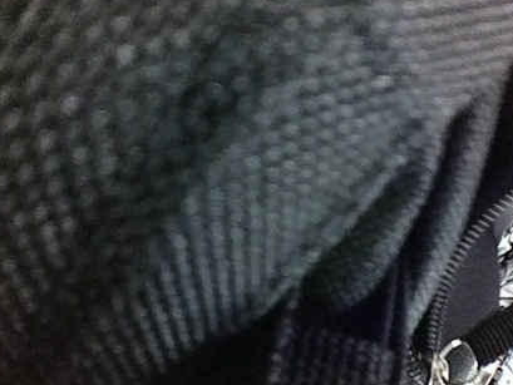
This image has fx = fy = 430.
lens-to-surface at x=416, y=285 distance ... 7 cm
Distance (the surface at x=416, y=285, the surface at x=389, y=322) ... 1 cm
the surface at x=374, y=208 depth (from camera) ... 6 cm
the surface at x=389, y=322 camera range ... 6 cm
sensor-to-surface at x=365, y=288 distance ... 7 cm
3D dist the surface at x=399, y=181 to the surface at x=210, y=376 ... 4 cm
